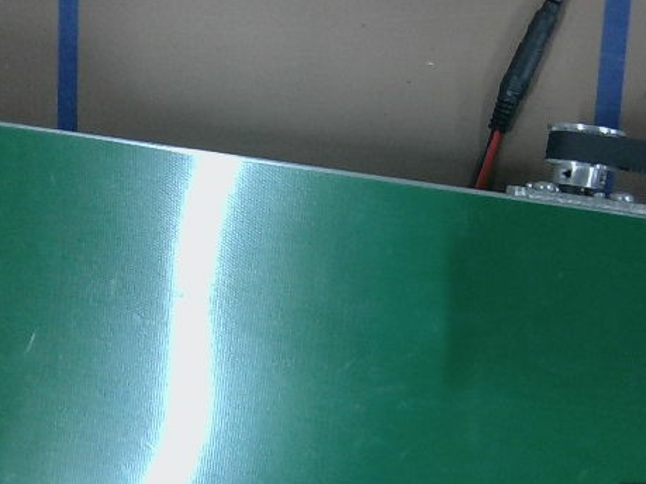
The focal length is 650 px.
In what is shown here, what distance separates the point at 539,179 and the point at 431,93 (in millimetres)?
58

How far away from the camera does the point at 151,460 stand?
0.795ft

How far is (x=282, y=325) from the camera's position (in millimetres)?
227

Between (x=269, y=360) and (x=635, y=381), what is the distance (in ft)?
0.400

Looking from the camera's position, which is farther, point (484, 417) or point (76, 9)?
point (76, 9)

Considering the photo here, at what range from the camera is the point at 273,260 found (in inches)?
8.91

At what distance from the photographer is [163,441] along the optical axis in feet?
0.790

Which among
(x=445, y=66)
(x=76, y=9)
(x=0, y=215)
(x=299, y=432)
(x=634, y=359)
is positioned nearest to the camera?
(x=634, y=359)

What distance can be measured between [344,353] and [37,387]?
0.120 metres

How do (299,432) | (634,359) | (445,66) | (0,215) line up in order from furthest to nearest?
1. (445,66)
2. (0,215)
3. (299,432)
4. (634,359)

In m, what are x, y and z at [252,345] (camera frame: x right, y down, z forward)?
(-0.025, 0.036, 0.230)

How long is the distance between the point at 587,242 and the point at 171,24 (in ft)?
0.679

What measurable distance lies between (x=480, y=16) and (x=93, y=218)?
173mm

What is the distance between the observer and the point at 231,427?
0.768 feet

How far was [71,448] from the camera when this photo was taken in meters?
0.250

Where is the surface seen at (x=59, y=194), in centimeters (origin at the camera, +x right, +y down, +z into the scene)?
(-9.5, -1.7, 24.4)

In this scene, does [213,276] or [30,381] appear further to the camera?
[30,381]

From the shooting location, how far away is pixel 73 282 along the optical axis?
0.246 meters

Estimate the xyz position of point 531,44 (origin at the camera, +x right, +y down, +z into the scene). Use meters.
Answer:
(0.083, -0.079, 0.257)

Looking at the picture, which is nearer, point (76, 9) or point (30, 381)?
point (30, 381)

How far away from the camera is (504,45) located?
26.7 centimetres

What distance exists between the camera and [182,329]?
23.7 centimetres

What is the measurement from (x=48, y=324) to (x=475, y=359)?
15.7 cm
